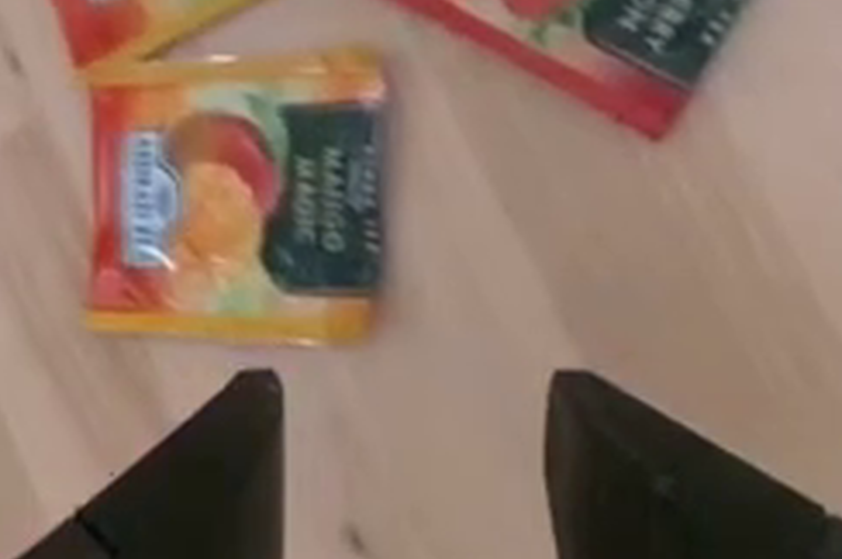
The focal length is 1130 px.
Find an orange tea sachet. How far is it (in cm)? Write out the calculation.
Pixel: (239, 139)
Endpoints: (238, 60), (238, 339)
Span in pixels = 339 - 60 = 279 px
True span ~ 6.4 cm
Distance from the camera = focal length * true span / span in pixels = 1130 * 6.4 / 279 = 25.9 cm
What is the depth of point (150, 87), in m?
0.268
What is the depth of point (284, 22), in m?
0.258
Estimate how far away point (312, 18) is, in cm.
25.6
